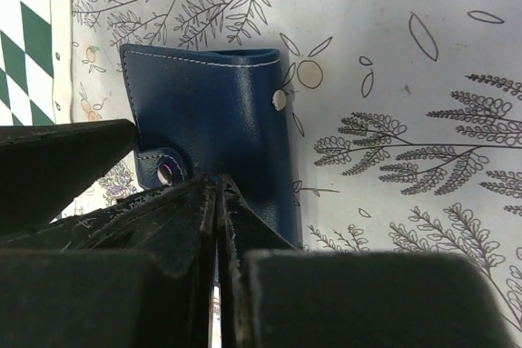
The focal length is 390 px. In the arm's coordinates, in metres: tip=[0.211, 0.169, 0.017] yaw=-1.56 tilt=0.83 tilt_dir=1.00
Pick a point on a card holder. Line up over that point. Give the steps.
Card holder: pixel (211, 124)
Spot straight below the gripper: (217, 182)
Error right in the picture: about -0.004 m
Error up in the picture: about 0.022 m
Picture right, in the arm's axes = (cos(yaw), sin(yaw)) = (cos(-1.56), sin(-1.56)) = (0.011, -1.000)
Picture up, in the arm's axes = (-sin(yaw), cos(yaw)) = (1.000, 0.011)
Move = error right * picture right + error up * picture up = -0.004 * (0.011, -1.000) + 0.022 * (1.000, 0.011) = (0.022, 0.004) m
New position = tip + move = (0.211, 0.169) + (0.022, 0.004) = (0.233, 0.173) m
Distance to move = sqrt(0.022^2 + 0.004^2) = 0.022 m
Lined up before moving (within 0.02 m)? 0.022 >= 0.02, so no
